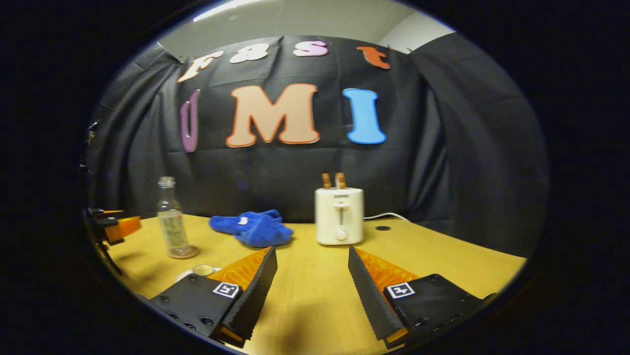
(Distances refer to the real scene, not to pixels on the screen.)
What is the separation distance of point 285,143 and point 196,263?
55.9cm

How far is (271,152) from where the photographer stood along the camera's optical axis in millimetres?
611

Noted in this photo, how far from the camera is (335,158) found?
2.058 feet

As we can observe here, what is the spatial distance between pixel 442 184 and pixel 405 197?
8.38 inches

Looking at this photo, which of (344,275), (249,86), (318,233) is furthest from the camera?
(249,86)

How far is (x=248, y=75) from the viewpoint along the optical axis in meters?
0.573

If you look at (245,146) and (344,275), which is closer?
(344,275)

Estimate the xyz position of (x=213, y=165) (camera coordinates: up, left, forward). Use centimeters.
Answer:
(8.2, 44.1, 58.8)

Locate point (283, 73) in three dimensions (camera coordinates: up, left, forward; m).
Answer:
(0.604, 0.154, 0.592)

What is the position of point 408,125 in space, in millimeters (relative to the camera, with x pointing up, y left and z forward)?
(297, -438, 597)

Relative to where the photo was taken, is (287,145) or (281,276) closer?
(281,276)

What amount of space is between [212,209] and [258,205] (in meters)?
0.240

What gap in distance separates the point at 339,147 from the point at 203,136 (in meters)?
0.617

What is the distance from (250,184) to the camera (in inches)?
24.51

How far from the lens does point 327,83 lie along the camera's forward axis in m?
0.606

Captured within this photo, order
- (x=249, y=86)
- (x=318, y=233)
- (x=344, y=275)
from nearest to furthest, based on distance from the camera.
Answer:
(x=344, y=275), (x=318, y=233), (x=249, y=86)

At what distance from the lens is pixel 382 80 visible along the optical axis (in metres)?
0.610

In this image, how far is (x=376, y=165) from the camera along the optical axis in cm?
62.0

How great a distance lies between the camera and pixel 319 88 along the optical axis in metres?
0.605

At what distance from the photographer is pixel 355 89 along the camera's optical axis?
61.0 cm

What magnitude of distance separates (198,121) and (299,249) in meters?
0.752

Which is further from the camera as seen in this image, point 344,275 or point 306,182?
point 306,182

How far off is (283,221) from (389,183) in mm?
502
